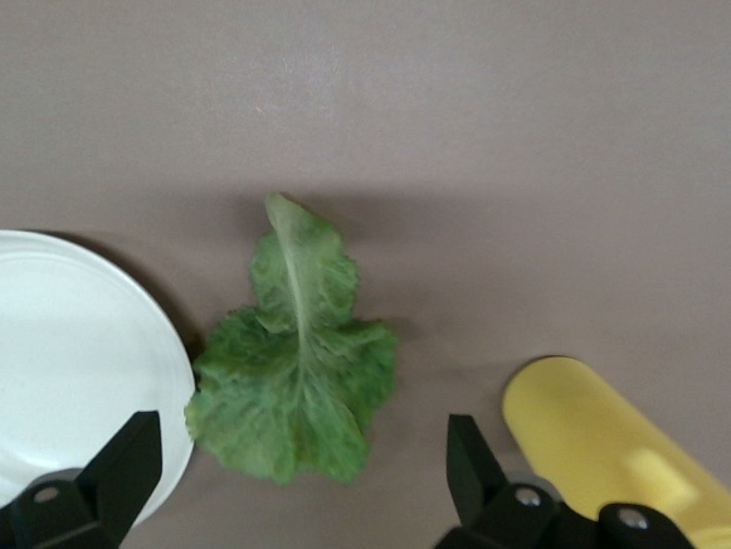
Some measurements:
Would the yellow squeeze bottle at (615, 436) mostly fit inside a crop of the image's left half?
no
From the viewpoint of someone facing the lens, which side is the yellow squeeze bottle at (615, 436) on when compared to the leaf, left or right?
left
